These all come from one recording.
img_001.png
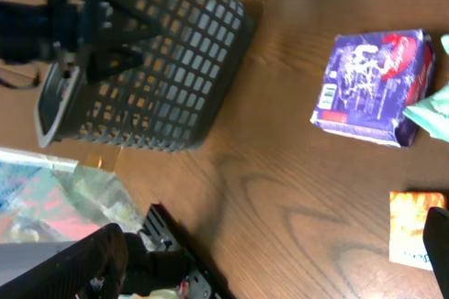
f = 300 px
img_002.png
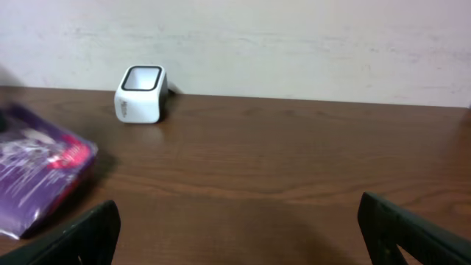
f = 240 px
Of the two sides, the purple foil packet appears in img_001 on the right.
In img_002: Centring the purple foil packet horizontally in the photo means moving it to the right.
